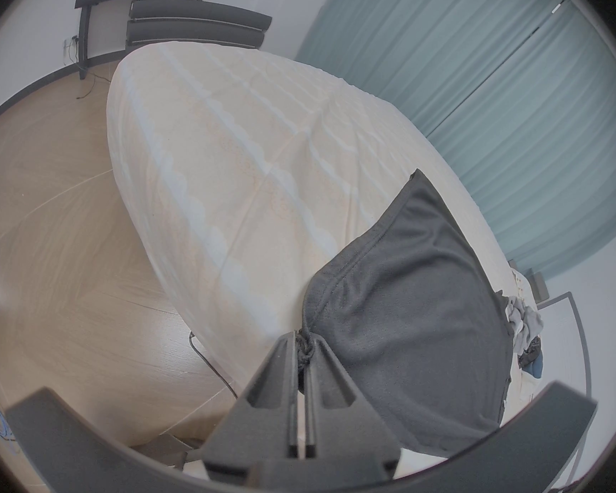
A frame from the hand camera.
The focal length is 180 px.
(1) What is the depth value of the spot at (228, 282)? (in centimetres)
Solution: 11.0 cm
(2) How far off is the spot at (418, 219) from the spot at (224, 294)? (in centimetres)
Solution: 26.3 cm
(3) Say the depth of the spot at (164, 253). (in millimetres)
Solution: 140 mm
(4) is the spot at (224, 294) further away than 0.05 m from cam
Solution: yep
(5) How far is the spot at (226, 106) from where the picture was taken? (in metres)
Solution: 0.166 m
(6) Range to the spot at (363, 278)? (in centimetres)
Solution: 14.6 cm
